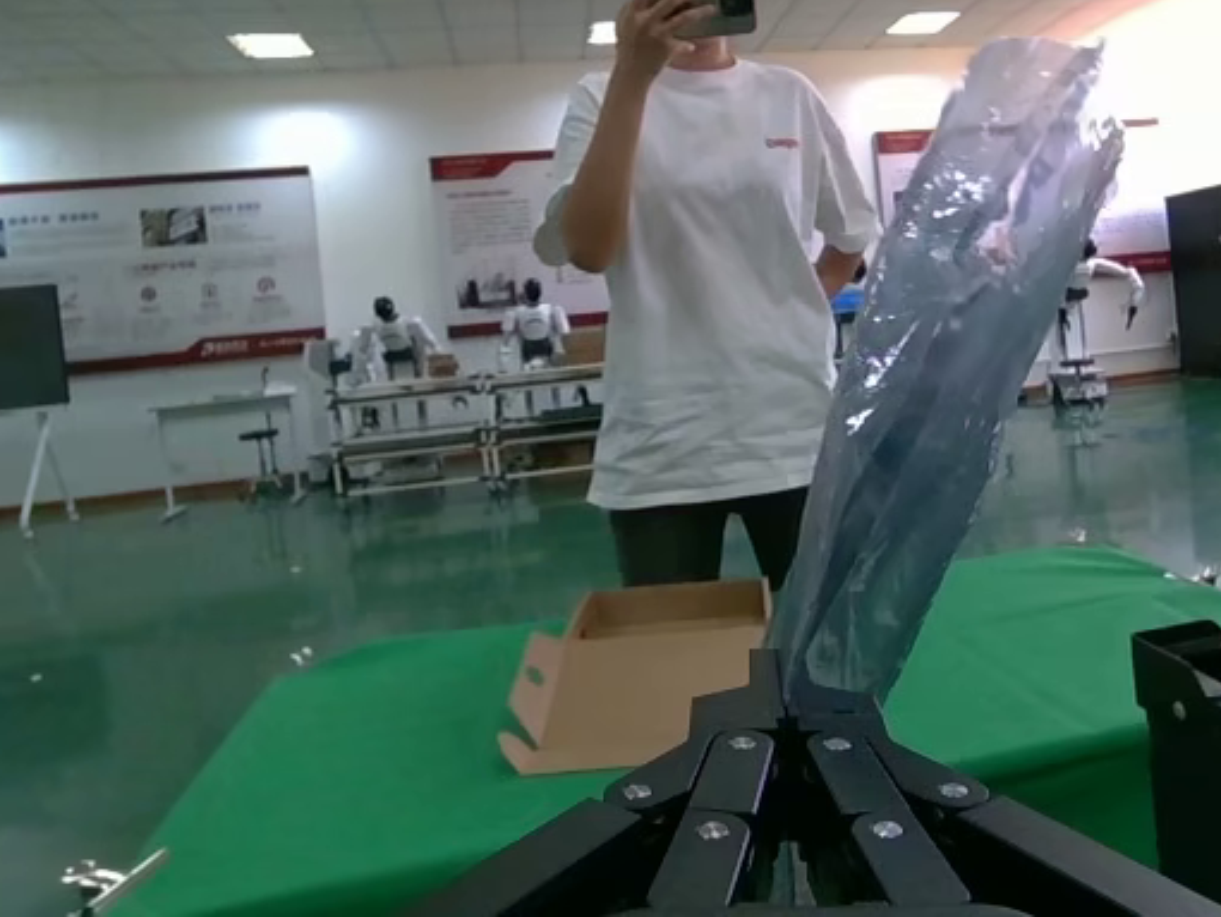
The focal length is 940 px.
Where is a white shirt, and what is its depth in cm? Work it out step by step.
Pixel: (719, 331)
Opposite edges: (682, 501), (784, 67)
Span in the image = sqrt((784 - 682)^2 + (501 - 67)^2) = 446 px
Physical span: about 68.0 cm
Distance = focal length * physical span / span in the image = 940 * 68.0 / 446 = 143.3 cm
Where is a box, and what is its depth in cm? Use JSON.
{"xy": [602, 690], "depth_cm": 99.5}
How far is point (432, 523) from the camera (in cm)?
621.5
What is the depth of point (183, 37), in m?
7.190
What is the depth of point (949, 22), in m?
8.549
